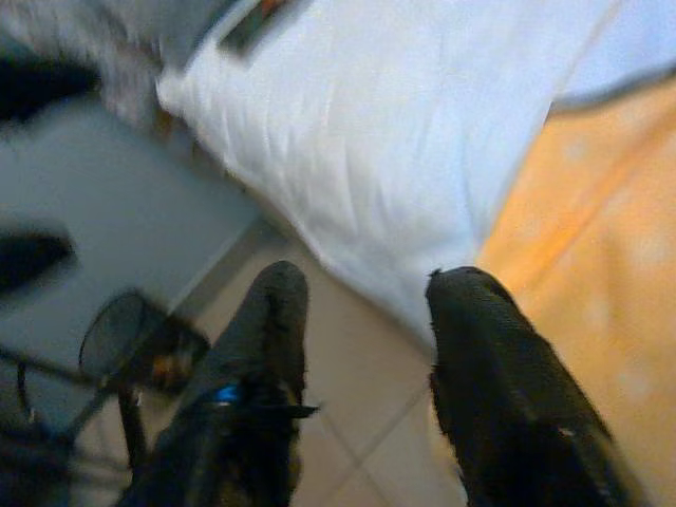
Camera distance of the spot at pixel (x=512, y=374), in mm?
64 millimeters.
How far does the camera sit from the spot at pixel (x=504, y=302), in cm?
8.0 centimeters.
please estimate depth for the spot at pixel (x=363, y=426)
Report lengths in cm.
89.8 centimeters.
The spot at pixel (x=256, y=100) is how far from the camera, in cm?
54.7 centimeters.
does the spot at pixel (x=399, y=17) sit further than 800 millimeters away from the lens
No.
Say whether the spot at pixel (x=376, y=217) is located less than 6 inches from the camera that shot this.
No.
